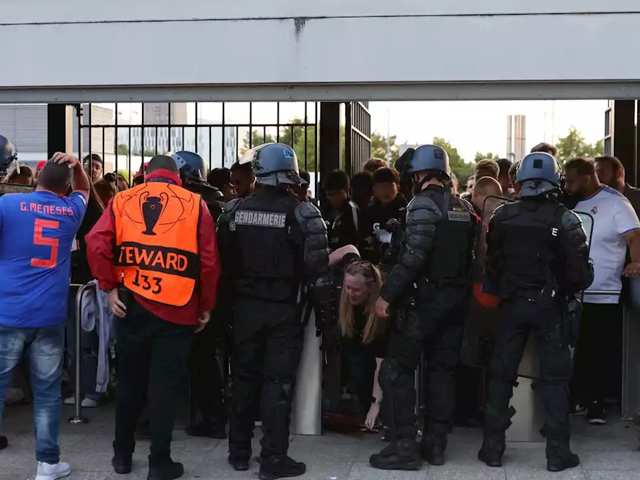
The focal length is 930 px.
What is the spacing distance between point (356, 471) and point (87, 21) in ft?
11.1

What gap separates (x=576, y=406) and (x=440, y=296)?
84.7 inches

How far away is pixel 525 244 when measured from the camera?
17.7 ft

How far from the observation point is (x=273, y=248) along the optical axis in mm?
5348

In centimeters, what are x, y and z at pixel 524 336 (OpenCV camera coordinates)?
(124, 59, 559)

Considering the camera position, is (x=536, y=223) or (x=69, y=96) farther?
(x=69, y=96)

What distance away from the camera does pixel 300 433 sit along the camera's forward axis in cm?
647

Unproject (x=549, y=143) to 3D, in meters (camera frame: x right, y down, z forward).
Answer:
(1.88, -0.79, 7.55)

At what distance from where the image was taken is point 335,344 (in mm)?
6273

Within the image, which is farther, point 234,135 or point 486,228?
point 234,135

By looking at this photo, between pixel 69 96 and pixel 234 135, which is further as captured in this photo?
pixel 234 135

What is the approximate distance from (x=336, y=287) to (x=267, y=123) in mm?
5335

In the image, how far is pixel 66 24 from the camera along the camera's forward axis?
20.5 feet

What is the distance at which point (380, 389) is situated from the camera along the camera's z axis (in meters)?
6.03

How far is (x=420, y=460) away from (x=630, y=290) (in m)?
2.14

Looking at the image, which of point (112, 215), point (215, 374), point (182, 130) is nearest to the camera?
point (112, 215)

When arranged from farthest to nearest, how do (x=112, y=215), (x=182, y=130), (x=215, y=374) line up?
(x=182, y=130), (x=215, y=374), (x=112, y=215)

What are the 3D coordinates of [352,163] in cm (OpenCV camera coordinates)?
(39, -91, 1117)

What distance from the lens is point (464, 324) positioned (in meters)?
5.62

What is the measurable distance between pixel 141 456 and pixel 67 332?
4.73 ft

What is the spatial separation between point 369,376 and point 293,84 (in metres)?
2.07

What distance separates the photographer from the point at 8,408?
23.9 ft

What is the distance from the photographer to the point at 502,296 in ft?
18.3
